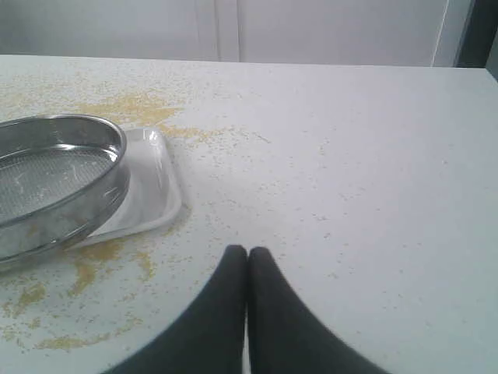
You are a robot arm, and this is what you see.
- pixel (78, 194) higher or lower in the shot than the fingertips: Higher.
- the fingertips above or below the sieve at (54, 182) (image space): Below.
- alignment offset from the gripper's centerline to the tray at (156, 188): Left: 9.5 cm and down: 8.9 cm.
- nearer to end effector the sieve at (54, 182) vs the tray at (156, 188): The tray.
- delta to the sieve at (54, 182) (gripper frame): Left: 20.6 cm, down: 8.6 cm and forward: 29.1 cm.
